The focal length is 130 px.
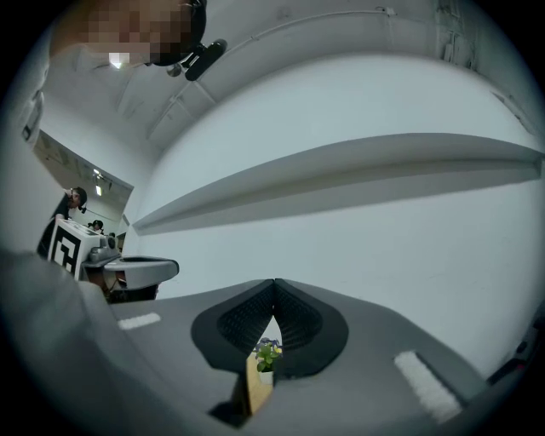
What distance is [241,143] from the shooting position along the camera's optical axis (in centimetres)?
55.8

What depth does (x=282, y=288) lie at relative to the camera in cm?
9.4

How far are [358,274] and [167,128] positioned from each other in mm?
3051

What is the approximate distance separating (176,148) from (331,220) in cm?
189.9

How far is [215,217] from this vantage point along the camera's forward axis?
0.698 meters

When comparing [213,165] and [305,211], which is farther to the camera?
[213,165]

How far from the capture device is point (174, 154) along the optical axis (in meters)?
1.240

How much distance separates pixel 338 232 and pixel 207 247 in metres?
0.644

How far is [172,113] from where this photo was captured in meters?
1.388

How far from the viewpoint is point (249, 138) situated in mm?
542

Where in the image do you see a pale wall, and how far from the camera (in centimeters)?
[383, 255], 32.1 centimeters

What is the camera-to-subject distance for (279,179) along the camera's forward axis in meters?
0.523

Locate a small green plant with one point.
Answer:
(266, 353)

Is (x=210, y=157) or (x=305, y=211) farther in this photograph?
(x=210, y=157)

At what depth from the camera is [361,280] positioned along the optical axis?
32.8 cm

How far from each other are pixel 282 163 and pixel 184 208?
78.9 cm

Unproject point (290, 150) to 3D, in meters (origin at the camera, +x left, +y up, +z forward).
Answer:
(-0.058, 0.222, 0.398)

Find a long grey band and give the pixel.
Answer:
(341,174)

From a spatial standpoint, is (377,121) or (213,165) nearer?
(377,121)

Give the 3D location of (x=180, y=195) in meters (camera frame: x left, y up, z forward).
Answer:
(0.557, 0.129, 0.673)
